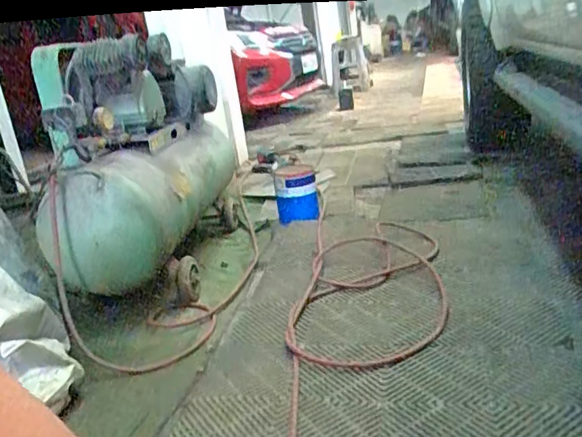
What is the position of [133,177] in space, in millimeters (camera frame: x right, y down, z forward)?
(-422, -110, 1447)

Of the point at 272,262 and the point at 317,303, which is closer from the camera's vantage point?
the point at 317,303

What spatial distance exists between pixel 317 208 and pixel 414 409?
1.285 meters

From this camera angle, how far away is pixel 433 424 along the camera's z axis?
100.8 cm

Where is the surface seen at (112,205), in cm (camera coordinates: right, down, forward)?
(-45.3, -3.2, 136.6)

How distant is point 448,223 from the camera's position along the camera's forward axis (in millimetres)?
2045

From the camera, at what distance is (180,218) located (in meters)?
1.542

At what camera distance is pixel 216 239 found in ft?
7.073

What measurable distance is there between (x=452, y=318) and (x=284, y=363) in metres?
0.446

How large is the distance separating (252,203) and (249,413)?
157.9cm

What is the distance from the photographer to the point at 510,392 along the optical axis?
1.058 m

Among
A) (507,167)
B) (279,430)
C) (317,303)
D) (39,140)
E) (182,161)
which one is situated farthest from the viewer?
(39,140)

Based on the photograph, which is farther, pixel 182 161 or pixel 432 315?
pixel 182 161

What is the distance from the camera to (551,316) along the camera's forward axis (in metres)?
1.261

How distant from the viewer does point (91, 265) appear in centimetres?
142.3

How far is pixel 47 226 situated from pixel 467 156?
2.094m

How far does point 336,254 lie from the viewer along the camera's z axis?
170.1 cm

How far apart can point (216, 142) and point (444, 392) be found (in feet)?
4.524

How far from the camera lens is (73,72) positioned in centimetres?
152.7

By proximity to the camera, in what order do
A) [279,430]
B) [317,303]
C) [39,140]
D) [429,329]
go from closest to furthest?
1. [279,430]
2. [429,329]
3. [317,303]
4. [39,140]

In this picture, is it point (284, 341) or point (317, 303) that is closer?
point (284, 341)

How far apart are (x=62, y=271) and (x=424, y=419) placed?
0.946 metres

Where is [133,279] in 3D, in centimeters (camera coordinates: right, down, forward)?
(-43.5, 16.8, 149.3)
